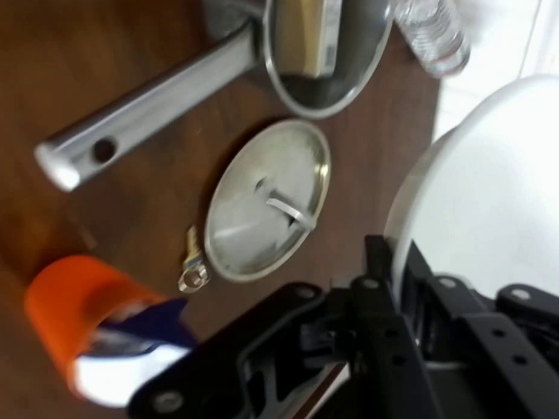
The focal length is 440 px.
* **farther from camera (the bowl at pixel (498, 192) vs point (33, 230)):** Point (33, 230).
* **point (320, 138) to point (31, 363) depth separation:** 166 mm.
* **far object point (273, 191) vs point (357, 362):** Point (273, 191).
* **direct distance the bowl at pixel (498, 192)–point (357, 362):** 126 mm.
